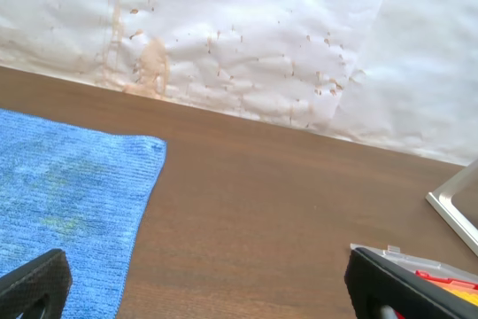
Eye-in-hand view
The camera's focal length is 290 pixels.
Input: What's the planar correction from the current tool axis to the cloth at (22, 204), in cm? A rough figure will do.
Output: Left: 20 centimeters, then down: 10 centimeters.
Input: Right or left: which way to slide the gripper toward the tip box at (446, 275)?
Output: Right.
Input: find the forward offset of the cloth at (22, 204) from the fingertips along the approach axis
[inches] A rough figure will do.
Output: 7 inches.
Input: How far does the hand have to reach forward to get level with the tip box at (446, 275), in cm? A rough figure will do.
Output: 19 centimeters.
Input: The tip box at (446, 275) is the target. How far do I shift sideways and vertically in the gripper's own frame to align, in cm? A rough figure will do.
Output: Right: 28 centimeters, then down: 20 centimeters.
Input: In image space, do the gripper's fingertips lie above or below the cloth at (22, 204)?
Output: Below.
